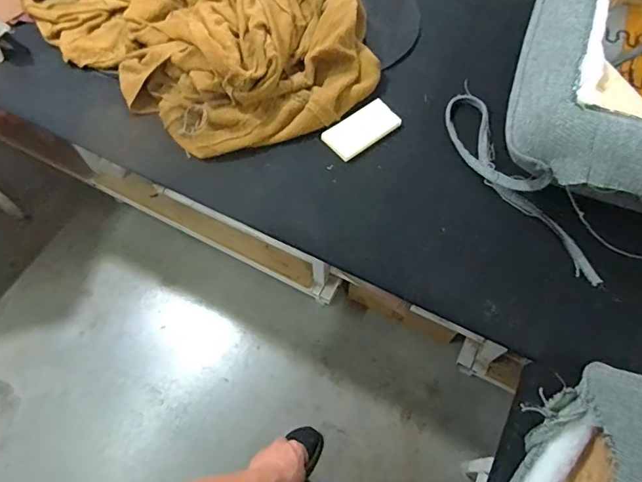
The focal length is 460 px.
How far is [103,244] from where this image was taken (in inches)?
69.40

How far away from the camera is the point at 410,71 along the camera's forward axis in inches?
44.99

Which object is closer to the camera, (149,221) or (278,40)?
(278,40)

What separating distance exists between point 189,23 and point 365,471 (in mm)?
1326

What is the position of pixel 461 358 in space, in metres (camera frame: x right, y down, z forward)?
(0.421, 0.353, 1.392)

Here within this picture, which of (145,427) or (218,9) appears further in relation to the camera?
(145,427)

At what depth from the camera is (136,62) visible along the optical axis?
110.4 cm

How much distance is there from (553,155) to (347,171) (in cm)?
42.0

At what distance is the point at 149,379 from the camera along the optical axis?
1524 millimetres

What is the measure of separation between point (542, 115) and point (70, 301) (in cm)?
163.7

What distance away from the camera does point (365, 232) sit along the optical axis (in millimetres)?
1003

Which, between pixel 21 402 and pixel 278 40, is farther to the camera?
pixel 21 402

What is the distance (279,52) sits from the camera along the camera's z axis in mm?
1008

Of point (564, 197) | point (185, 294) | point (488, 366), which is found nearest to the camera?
point (564, 197)

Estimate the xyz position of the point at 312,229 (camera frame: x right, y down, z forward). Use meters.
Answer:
(-0.020, -0.026, 1.013)

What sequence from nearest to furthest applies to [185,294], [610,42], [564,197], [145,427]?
[564,197], [610,42], [145,427], [185,294]

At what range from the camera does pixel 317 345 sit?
62.19 inches

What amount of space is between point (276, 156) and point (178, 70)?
31.8 cm

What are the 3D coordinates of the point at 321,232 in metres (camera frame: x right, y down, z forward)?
(0.000, -0.020, 1.011)

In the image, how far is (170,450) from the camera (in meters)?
1.412

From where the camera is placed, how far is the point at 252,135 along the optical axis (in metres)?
1.031

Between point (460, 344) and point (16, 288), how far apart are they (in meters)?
1.616

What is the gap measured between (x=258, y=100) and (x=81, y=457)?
121.3 cm
